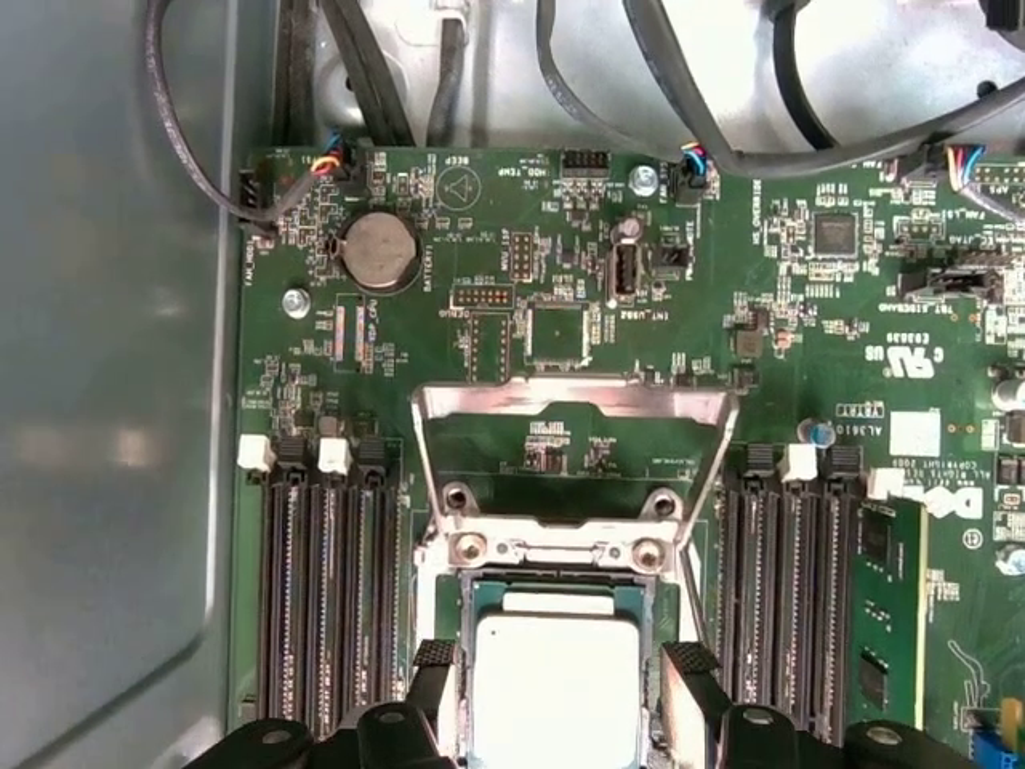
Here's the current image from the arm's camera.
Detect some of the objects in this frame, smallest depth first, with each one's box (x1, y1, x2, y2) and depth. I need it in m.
1. silver screw: [866, 726, 902, 747]; 0.100 m
2. silver screw: [743, 708, 774, 726]; 0.101 m
3. black cable: [535, 0, 679, 162]; 0.126 m
4. black cable: [623, 0, 1025, 178]; 0.158 m
5. green motherboard: [231, 149, 1025, 750]; 0.163 m
6. silver screw: [633, 540, 665, 572]; 0.165 m
7. black RAM slot: [716, 484, 742, 697]; 0.166 m
8. metal CPU socket bracket: [412, 376, 738, 582]; 0.166 m
9. silver screw: [455, 533, 487, 564]; 0.167 m
10. silver screw: [628, 165, 660, 199]; 0.171 m
11. black RAM slot: [360, 489, 399, 702]; 0.171 m
12. black RAM slot: [258, 473, 309, 721]; 0.172 m
13. black RAM slot: [306, 481, 359, 740]; 0.172 m
14. black cable: [772, 5, 838, 149]; 0.173 m
15. silver screw: [282, 288, 312, 320]; 0.175 m
16. black cable: [320, 0, 396, 146]; 0.184 m
17. black cable: [333, 0, 415, 146]; 0.185 m
18. black cable: [426, 19, 466, 147]; 0.189 m

